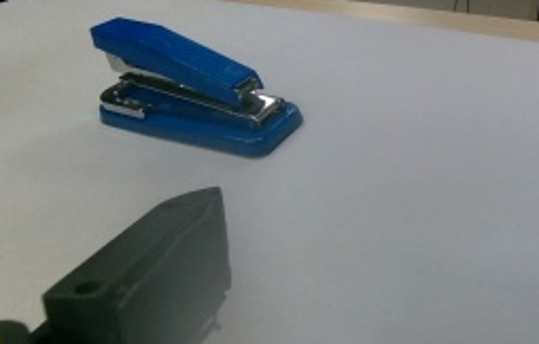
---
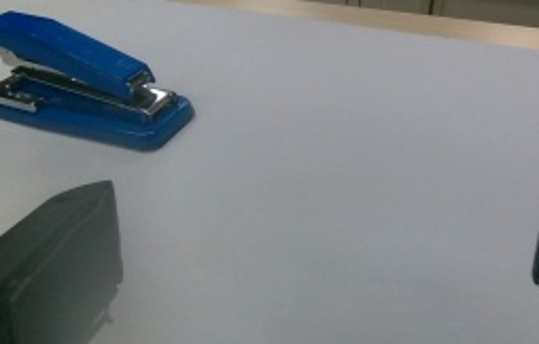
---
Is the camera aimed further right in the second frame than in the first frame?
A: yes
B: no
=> A
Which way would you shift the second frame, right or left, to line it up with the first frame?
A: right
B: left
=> A
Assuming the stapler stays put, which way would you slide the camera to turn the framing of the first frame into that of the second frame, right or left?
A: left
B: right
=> B
